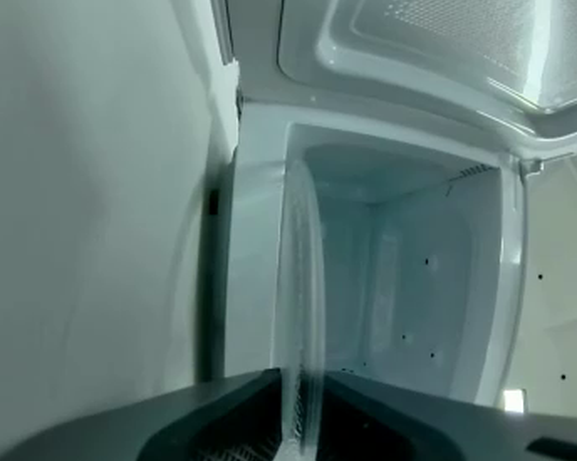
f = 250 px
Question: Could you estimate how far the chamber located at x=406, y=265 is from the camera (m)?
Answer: 0.329 meters.

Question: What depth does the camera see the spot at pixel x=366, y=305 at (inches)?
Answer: 15.4 inches.

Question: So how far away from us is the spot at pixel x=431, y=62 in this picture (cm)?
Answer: 9.7 centimeters.

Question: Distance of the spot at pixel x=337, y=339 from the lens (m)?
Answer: 0.395 meters.

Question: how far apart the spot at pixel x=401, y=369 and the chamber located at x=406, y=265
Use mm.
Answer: 146 millimeters.

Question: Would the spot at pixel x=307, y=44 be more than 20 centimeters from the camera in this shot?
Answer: No.

